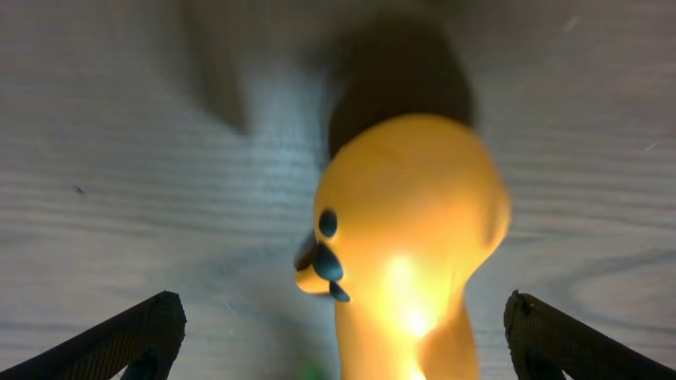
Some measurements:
L/R offset from the gripper to the yellow toy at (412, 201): Right 2 centimeters
